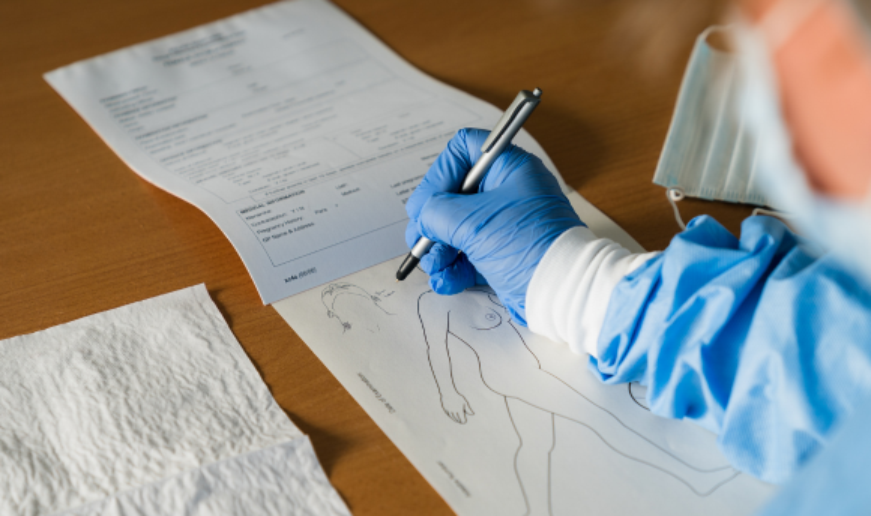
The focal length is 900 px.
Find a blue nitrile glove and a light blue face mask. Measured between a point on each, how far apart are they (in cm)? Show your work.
Blue nitrile glove: at (487, 221), depth ≈ 49.9 cm
Light blue face mask: at (711, 132), depth ≈ 60.7 cm
Offset in the image plane ≈ 17.1 cm
Depth offset = 60.7 - 49.9 = 10.8 cm
Straight-line distance = √(offset in the image plane² + depth offset²) = √(17.1² + 10.8²) = 20.2 cm
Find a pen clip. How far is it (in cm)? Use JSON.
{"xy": [511, 116], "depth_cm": 48.2}
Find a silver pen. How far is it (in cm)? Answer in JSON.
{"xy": [482, 162], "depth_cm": 50.4}
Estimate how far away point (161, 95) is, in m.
0.654
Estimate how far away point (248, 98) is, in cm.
64.9
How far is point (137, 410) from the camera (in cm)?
43.9
